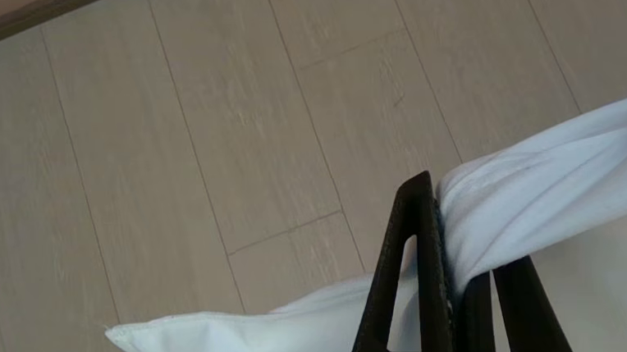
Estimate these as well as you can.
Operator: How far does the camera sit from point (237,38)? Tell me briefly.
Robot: Roughly 98.0 centimeters.
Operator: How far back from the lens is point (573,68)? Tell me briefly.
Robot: 85.7 centimeters from the camera.
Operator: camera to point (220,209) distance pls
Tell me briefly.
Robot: Roughly 92.8 centimeters.
